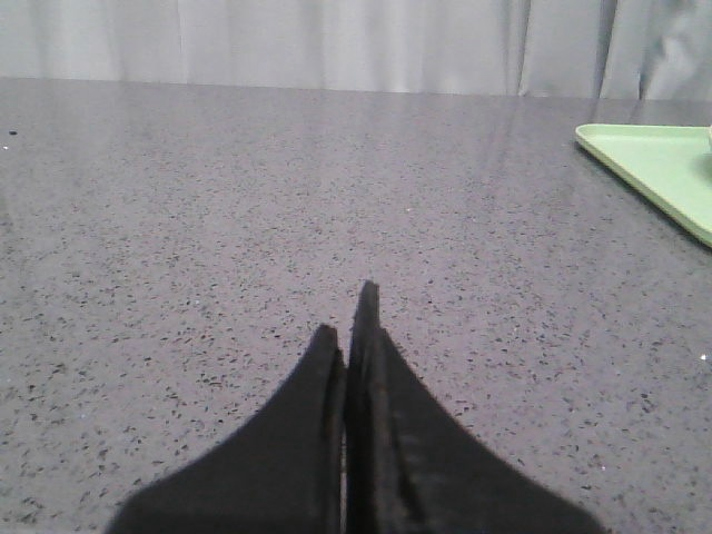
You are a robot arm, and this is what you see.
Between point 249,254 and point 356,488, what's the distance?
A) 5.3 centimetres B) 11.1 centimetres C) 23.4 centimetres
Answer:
C
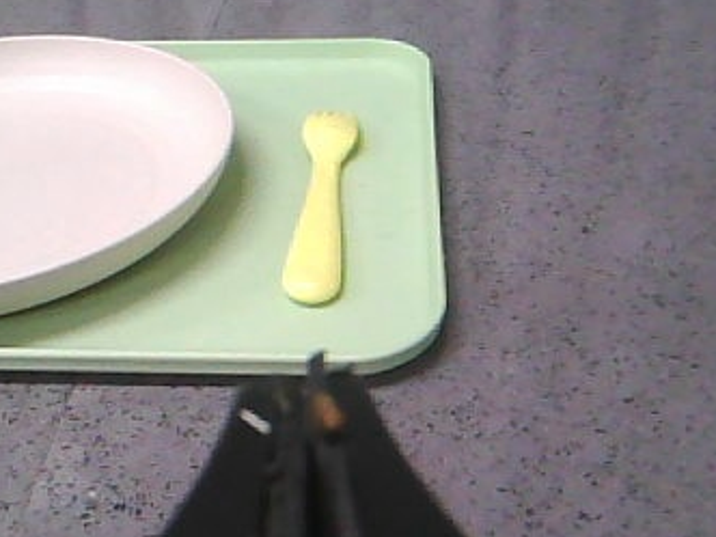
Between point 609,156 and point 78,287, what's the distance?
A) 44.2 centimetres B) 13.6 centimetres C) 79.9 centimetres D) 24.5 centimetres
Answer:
D
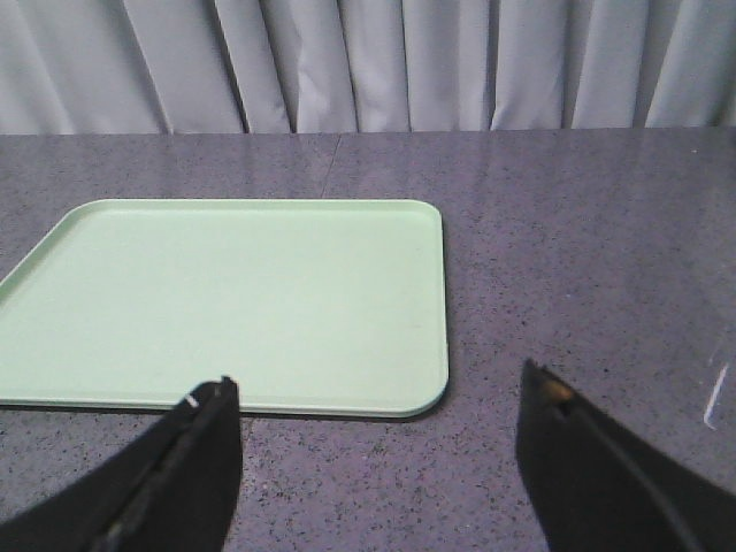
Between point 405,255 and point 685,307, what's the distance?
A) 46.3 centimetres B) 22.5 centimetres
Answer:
B
